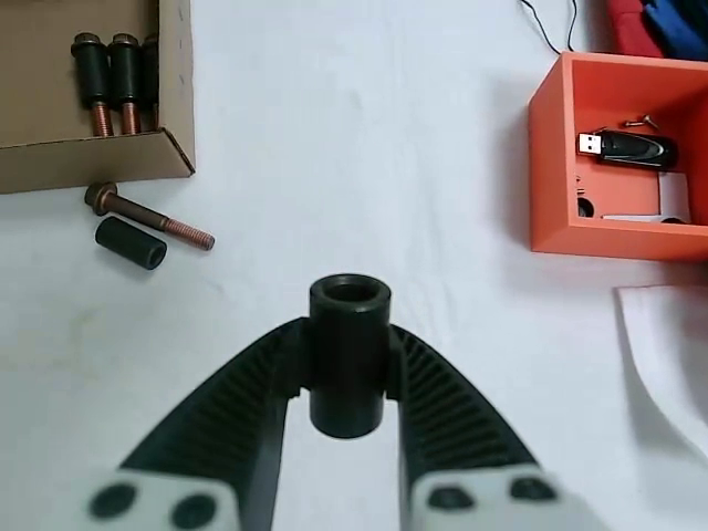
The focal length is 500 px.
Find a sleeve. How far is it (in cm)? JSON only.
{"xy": [349, 387], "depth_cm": 13.2}
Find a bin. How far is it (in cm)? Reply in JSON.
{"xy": [553, 166], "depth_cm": 27.5}
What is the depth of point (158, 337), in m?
0.279
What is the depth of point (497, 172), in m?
0.310
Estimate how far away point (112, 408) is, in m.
0.270
